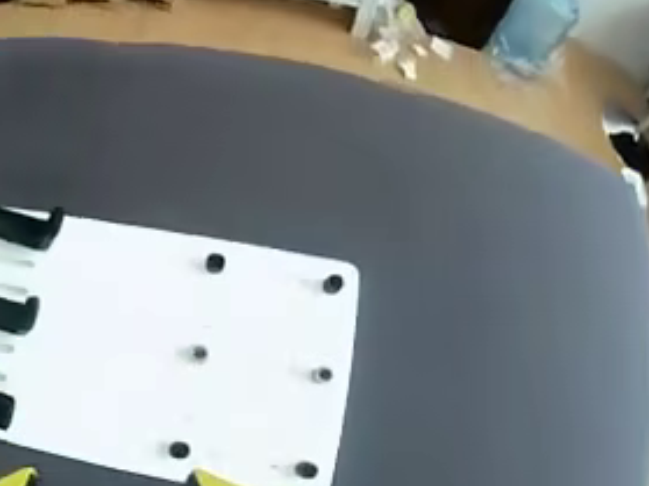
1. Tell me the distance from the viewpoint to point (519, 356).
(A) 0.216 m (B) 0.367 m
(B)
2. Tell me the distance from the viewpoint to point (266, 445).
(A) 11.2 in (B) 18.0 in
(A)
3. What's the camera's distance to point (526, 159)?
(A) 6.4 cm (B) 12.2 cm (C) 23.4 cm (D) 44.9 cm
(D)
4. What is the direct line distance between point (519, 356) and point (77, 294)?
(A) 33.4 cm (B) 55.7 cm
(A)
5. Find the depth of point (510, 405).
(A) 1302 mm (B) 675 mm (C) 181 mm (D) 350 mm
(D)
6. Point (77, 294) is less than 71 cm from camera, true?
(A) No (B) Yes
(B)
